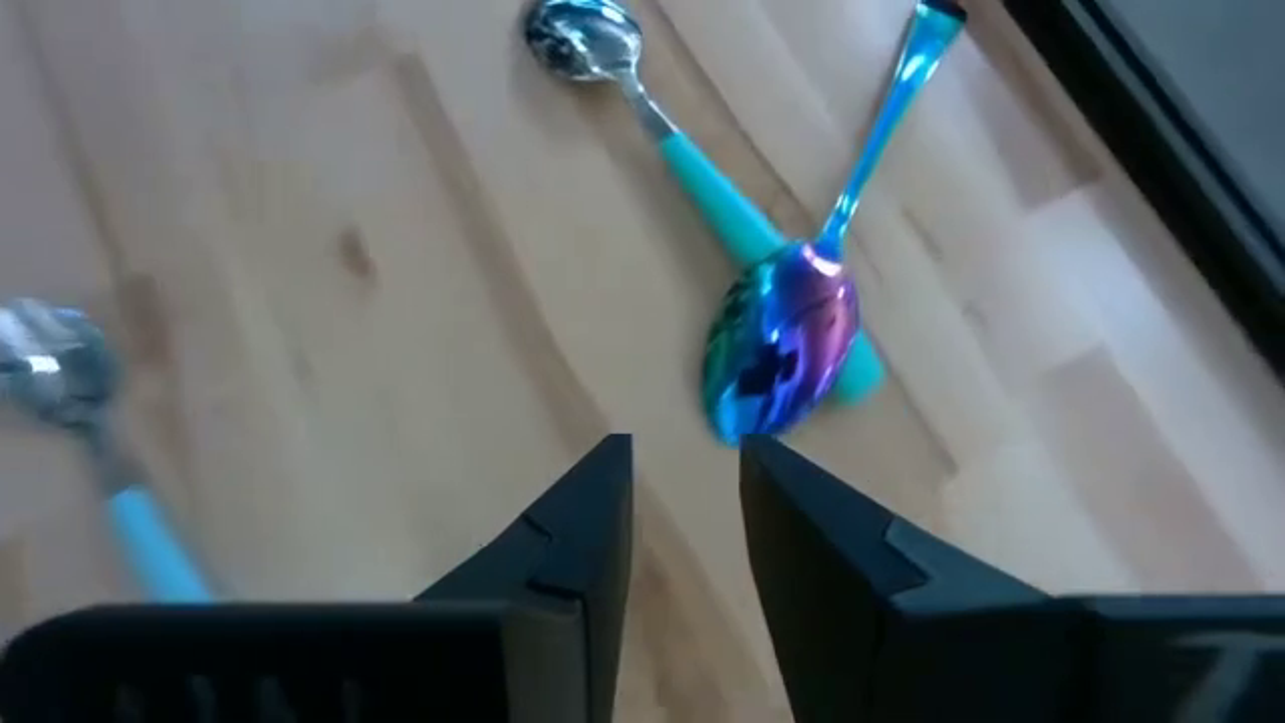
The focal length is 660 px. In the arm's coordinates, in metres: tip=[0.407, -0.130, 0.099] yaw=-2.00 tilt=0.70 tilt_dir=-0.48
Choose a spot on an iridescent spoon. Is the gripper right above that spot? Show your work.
Iridescent spoon: pixel (788, 348)
Spot straight below the gripper: (661, 529)
Error right in the picture ≈ 0.040 m
Error up in the picture ≈ 0.055 m
Picture right, in the arm's axes = (cos(yaw), sin(yaw)) = (cos(-2.00), sin(-2.00)) = (-0.416, -0.909)
Picture up, in the arm's axes = (-sin(yaw), cos(yaw)) = (0.909, -0.416)
Move = error right × picture right + error up × picture up = 0.040 × (-0.416, -0.909) + 0.055 × (0.909, -0.416) = (0.033, -0.059) m
New position = tip + move = (0.407, -0.130) + (0.033, -0.059) = (0.440, -0.189) m
Length of the move = √(0.033² + (-0.059)²) = 0.068 m
Lined up (within 0.02 m)? 0.068 ≥ 0.02, so no
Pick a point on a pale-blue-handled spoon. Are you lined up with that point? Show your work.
Pale-blue-handled spoon: pixel (81, 430)
Spot straight below the gripper: (661, 529)
Error right in the picture ≈ -0.175 m
Error up in the picture ≈ 0.026 m
Picture right, in the arm's axes = (cos(yaw), sin(yaw)) = (cos(-2.00), sin(-2.00)) = (-0.416, -0.909)
Picture up, in the arm's axes = (-sin(yaw), cos(yaw)) = (0.909, -0.416)
Move = error right × picture right + error up × picture up = -0.175 × (-0.416, -0.909) + 0.026 × (0.909, -0.416) = (0.096, 0.148) m
New position = tip + move = (0.407, -0.130) + (0.096, 0.148) = (0.503, 0.018) m
Length of the move = √(0.096² + 0.148²) = 0.176 m
Lined up (within 0.02 m)? 0.176 ≥ 0.02, so no
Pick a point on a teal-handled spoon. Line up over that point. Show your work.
Teal-handled spoon: pixel (673, 149)
Spot straight below the gripper: (661, 529)
Error right in the picture ≈ 0.004 m
Error up in the picture ≈ 0.130 m
Picture right, in the arm's axes = (cos(yaw), sin(yaw)) = (cos(-2.00), sin(-2.00)) = (-0.416, -0.909)
Picture up, in the arm's axes = (-sin(yaw), cos(yaw)) = (0.909, -0.416)
Move = error right × picture right + error up × picture up = 0.004 × (-0.416, -0.909) + 0.130 × (0.909, -0.416) = (0.117, -0.058) m
New position = tip + move = (0.407, -0.130) + (0.117, -0.058) = (0.524, -0.188) m
Length of the move = √(0.117² + (-0.058)²) = 0.131 m
Lined up before moving (within 0.02 m)? 0.131 ≥ 0.02, so no
